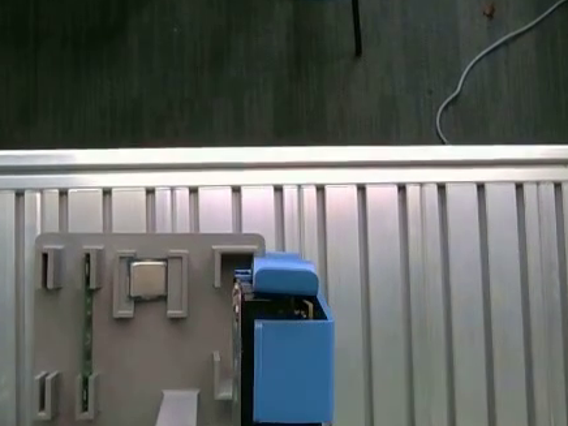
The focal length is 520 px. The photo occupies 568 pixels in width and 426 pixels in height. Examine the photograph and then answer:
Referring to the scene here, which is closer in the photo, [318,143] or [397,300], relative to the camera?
[397,300]

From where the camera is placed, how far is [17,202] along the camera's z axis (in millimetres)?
450

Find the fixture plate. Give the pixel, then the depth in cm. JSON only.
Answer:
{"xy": [146, 355], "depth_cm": 44.6}

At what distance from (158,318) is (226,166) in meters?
0.153

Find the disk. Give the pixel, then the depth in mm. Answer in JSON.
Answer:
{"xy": [289, 366], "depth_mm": 123}

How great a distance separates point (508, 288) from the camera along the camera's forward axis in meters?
0.508

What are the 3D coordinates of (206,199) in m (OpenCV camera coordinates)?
(-0.072, -0.012, 0.474)

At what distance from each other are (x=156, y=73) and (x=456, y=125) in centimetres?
79.1

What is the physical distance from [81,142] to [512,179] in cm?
104.0

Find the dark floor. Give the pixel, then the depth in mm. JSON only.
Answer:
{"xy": [89, 41], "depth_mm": 1275}

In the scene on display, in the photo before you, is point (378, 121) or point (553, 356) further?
point (378, 121)

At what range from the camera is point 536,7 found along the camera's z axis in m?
1.465

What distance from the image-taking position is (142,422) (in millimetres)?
441

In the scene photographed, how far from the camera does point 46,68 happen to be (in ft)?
4.116

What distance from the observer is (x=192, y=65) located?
1.307 meters

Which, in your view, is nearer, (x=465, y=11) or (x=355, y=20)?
(x=355, y=20)

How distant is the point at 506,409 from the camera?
497 millimetres

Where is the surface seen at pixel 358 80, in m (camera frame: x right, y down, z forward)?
(0.192, -0.345, 1.368)

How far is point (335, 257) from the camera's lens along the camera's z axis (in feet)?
1.598

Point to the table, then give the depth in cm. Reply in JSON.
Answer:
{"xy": [478, 302], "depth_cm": 50.3}

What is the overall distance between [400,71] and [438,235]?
98.1 centimetres
